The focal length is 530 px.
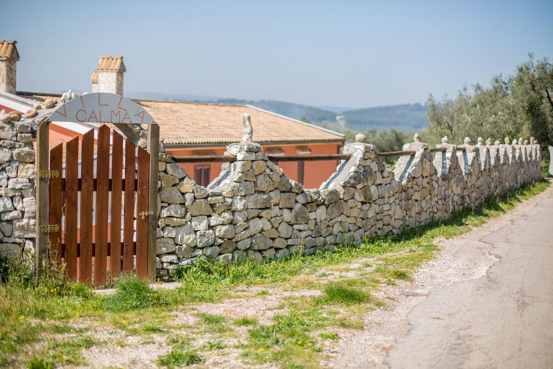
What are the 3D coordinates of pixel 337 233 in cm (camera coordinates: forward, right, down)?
(948, 110, 88)

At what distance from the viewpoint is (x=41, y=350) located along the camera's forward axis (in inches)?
182

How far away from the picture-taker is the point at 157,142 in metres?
7.04

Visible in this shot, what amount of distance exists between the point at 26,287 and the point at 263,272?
315cm

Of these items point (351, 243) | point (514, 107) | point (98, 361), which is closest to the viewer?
point (98, 361)

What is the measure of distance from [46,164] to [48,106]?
927 mm

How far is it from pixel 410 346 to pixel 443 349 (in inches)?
12.3

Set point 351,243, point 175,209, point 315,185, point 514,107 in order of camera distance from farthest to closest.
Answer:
point 514,107
point 315,185
point 351,243
point 175,209

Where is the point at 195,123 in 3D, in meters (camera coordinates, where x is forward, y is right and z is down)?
(21.16, -3.26, -2.42)

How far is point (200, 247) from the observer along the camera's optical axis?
749cm

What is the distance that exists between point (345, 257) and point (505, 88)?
1068 inches

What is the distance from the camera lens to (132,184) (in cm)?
688

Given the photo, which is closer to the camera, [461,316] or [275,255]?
[461,316]

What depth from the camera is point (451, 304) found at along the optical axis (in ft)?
21.5

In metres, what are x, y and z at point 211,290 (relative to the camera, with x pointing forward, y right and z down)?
(6.85, -0.84, 1.37)

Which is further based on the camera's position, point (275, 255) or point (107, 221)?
point (275, 255)

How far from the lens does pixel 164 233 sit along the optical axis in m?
7.21

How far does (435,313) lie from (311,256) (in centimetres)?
287

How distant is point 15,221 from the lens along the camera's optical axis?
6328mm

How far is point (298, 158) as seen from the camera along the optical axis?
8406mm

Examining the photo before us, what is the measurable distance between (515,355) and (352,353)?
1.55 metres

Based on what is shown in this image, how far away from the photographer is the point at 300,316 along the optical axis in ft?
19.1

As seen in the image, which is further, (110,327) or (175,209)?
(175,209)
